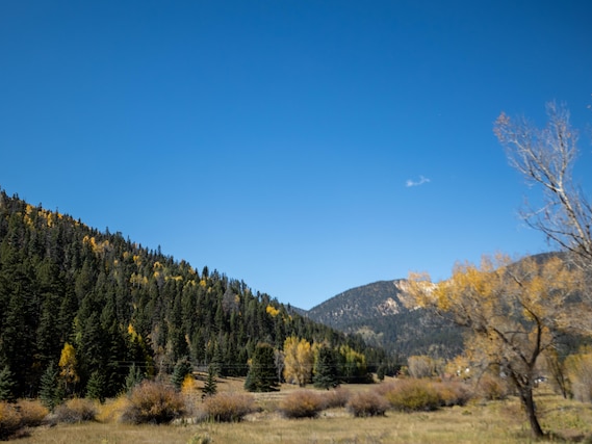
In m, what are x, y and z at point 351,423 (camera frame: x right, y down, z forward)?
(4.11, 15.04, 30.75)

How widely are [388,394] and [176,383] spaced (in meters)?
38.1

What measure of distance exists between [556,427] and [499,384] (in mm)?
12433

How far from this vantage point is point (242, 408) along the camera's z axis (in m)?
35.9

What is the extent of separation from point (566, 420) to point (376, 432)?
472 inches

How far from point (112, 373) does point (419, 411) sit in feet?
159

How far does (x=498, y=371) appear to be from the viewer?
66.6ft

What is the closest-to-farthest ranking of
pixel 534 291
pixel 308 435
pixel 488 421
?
pixel 534 291
pixel 308 435
pixel 488 421

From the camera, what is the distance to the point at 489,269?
66.9ft

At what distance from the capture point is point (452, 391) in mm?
45924

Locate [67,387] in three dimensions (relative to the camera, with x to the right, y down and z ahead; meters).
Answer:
(-34.76, 25.11, 62.17)

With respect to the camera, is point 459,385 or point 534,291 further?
point 459,385

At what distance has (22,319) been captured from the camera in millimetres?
64760

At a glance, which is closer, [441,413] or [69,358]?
[441,413]

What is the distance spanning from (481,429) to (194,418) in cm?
2183

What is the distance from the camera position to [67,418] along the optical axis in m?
33.1

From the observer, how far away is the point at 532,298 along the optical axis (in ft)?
56.1

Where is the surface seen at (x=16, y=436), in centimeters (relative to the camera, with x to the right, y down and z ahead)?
(-1765, 1351, 2579)

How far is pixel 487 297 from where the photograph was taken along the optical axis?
62.1 ft

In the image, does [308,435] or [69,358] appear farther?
[69,358]

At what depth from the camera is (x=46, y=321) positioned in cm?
6853

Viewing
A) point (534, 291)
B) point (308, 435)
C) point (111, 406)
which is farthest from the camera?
point (111, 406)

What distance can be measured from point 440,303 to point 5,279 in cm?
7802
